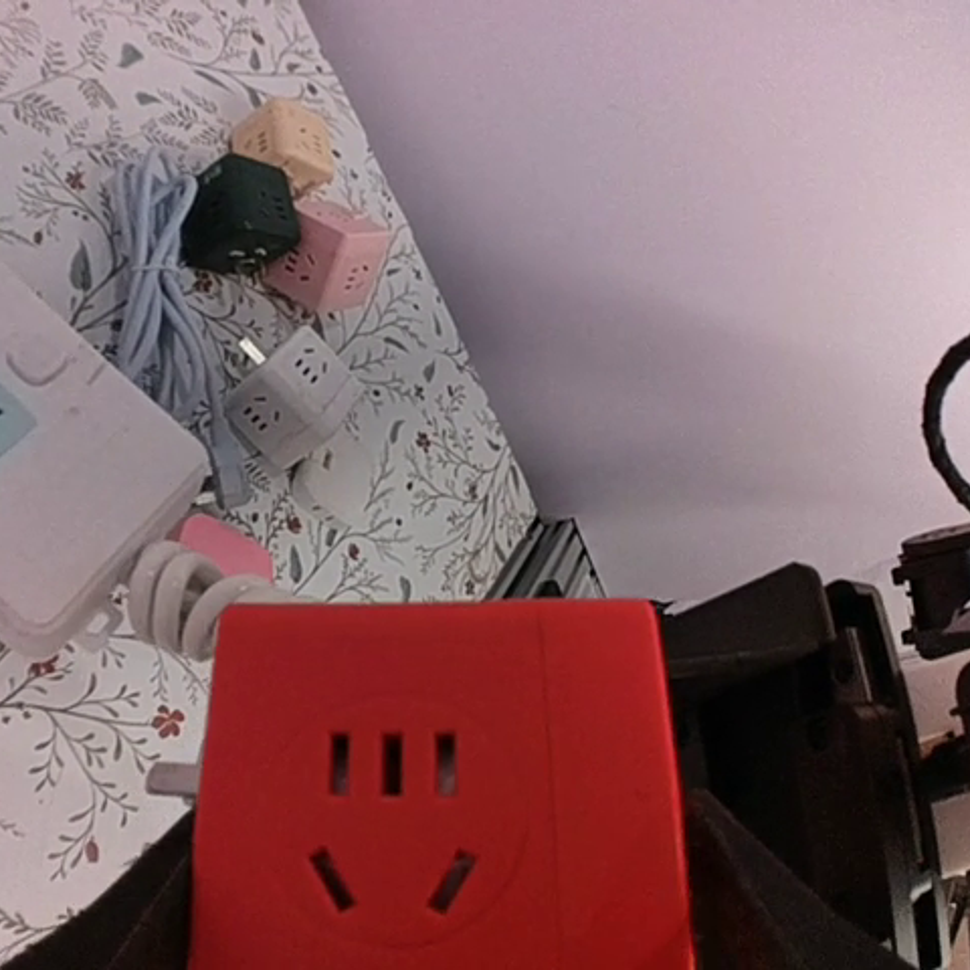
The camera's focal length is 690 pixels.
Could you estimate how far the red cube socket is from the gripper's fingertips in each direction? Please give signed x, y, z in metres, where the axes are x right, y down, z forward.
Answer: (-0.002, -0.017, -0.020)
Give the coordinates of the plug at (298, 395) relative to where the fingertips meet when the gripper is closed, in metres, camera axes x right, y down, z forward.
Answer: (-0.088, -0.097, 0.280)
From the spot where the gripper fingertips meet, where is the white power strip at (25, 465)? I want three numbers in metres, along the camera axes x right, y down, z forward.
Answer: (-0.114, -0.055, 0.065)
